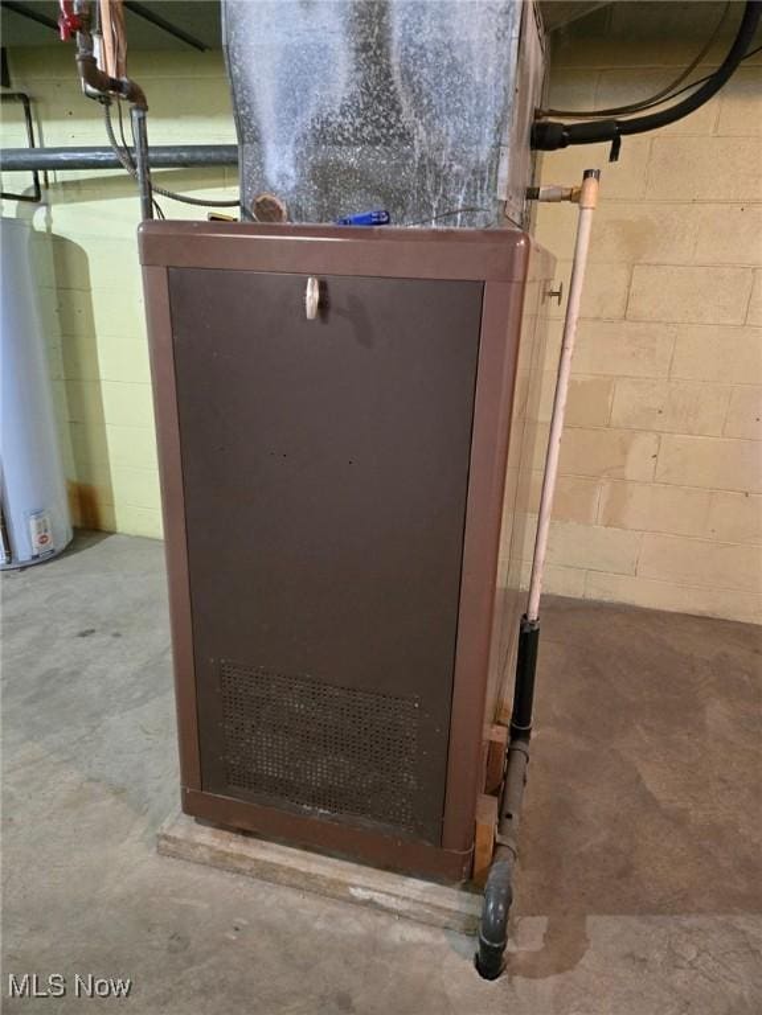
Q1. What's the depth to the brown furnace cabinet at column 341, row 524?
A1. 149.2 cm

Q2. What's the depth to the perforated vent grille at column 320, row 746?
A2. 164.7 cm

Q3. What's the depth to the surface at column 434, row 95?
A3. 140.9 cm

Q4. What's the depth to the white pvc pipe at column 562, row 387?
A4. 171.6 cm

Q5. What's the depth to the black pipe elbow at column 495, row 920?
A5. 151.8 cm

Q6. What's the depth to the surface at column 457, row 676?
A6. 152.7 cm

